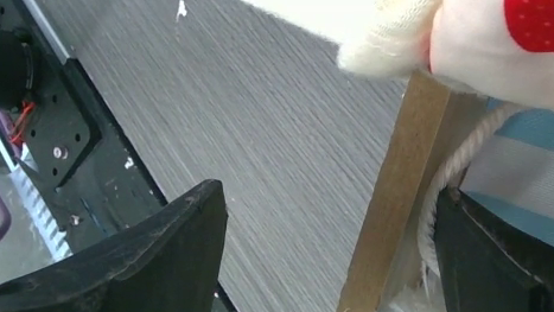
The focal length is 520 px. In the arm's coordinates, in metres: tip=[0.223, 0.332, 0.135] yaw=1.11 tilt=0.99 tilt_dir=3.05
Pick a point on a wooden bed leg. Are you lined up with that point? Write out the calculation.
Wooden bed leg: at (439, 115)
Spot straight below the gripper: (449, 173)
Error right in the image ≈ 0.039 m
Error up in the image ≈ 0.021 m
Image right, in the arm's axes = (cos(yaw), sin(yaw)) = (cos(1.11), sin(1.11)) = (0.445, 0.896)
Image up, in the arm's axes = (-sin(yaw), cos(yaw)) = (-0.896, 0.445)
Move = error right · image right + error up · image up = 0.039 · (0.445, 0.896) + 0.021 · (-0.896, 0.445) = (-0.001, 0.044) m
New position = tip + move = (0.223, 0.332) + (-0.001, 0.044) = (0.222, 0.376) m
Length of the move = √((-0.001)² + 0.044²) = 0.044 m
Lined up (within 0.02 m)? 0.044 ≥ 0.02, so no
